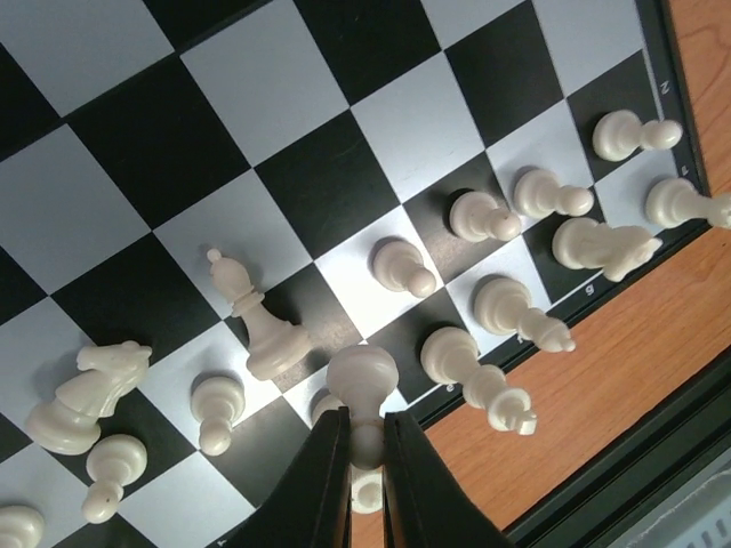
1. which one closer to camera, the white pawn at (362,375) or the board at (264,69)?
The white pawn.
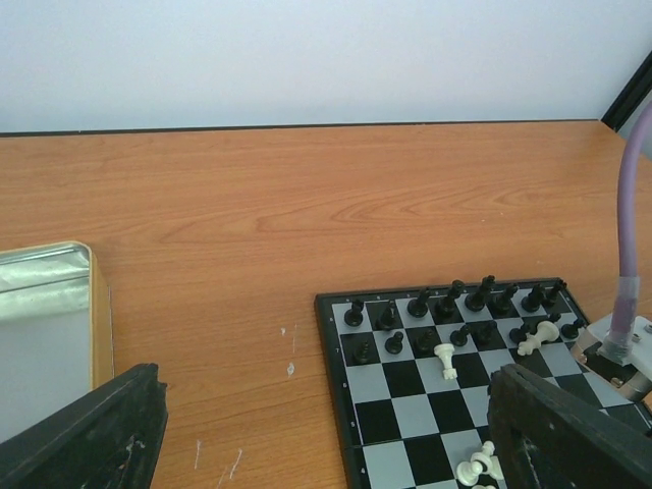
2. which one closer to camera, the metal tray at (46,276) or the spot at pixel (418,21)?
The metal tray at (46,276).
